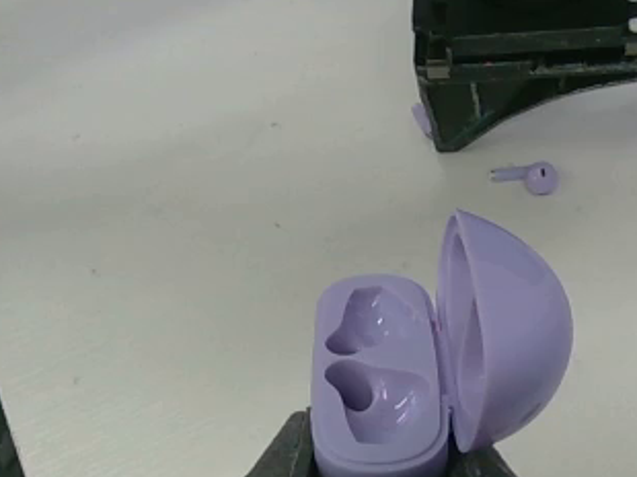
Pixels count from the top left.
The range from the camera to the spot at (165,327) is 14.8 in.
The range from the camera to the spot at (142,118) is 18.0 in.
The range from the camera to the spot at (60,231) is 16.5 in.
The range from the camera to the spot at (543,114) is 16.8 in.
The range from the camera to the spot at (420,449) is 4.4 in.
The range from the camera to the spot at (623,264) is 14.4 in.
